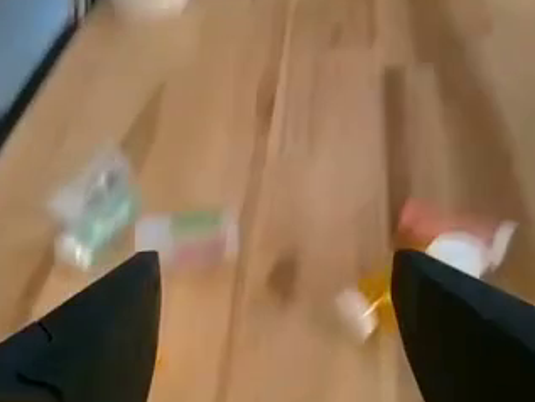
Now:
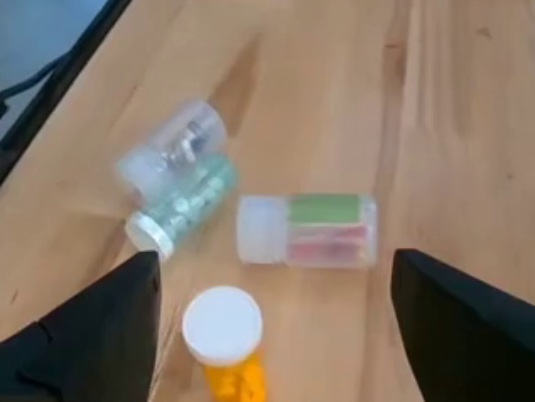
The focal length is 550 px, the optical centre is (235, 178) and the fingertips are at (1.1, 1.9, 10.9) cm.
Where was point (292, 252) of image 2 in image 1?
[177, 257]
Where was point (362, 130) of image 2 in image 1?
[237, 161]
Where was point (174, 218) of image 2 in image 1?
[93, 240]
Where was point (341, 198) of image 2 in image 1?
[211, 214]
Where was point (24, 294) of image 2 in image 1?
out of view
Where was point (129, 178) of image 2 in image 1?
[58, 211]
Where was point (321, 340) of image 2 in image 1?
[199, 320]
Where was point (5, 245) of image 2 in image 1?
out of view
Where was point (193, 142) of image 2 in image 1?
[107, 180]
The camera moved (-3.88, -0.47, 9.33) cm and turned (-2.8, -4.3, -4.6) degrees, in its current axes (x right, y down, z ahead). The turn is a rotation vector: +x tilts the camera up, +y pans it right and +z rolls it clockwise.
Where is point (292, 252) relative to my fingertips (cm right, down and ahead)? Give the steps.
In image 1: (177, 257)
Lens distortion: small
Without the rotation = (177, 257) rotated by (2.8, 4.3, 4.6) degrees = (214, 226)
Parallax in x = 214 - 292 = -78 px
Pixels from centre = 214 - 235 = -21 px
Depth = (focal length · move right - pixels from centre · move ahead) / parallax = (550 · (-3.88) - (-21) · 9.33) / (-78) = (-2134 - (-195.93)) / (-78) = -1938.07 / (-78) = 24.8 cm
Right of the camera = (x - centre x) · depth / focal length = (292 - 235) · 24.8 / 550 = 2.6 cm
Down from the camera = (y - centre y) · depth / focal length = (252 - 178) · 24.8 / 550 = 3.3 cm
Offset = (right, down, depth) - fingertips = (2.6, 3.3, 24.8) - (1.1, 1.9, 10.9) = (1.5, 1.4, 13.9) cm
Is that point where the fingertips would close? no
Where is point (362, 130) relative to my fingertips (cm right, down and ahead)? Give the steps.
In image 1: (237, 161)
Lens distortion: small
Without the rotation = (237, 161) rotated by (2.8, 4.3, 4.6) degrees = (281, 136)
Parallax in x = 281 - 362 = -81 px
Pixels from centre = 281 - 235 = 46 px
Depth = (focal length · move right - pixels from centre · move ahead) / parallax = (550 · (-3.88) - 46 · 9.33) / (-81) = (-2134 - 429.18) / (-81) = -2563.18 / (-81) = 31.6 cm
Right of the camera = (x - centre x) · depth / focal length = (362 - 235) · 31.6 / 550 = 7.3 cm
Down from the camera = (y - centre y) · depth / focal length = (130 - 178) · 31.6 / 550 = -2.8 cm
Offset = (right, down, depth) - fingertips = (7.3, -2.8, 31.6) - (1.1, 1.9, 10.9) = (6.2, -4.7, 20.7) cm
Is that point where the fingertips would close? no
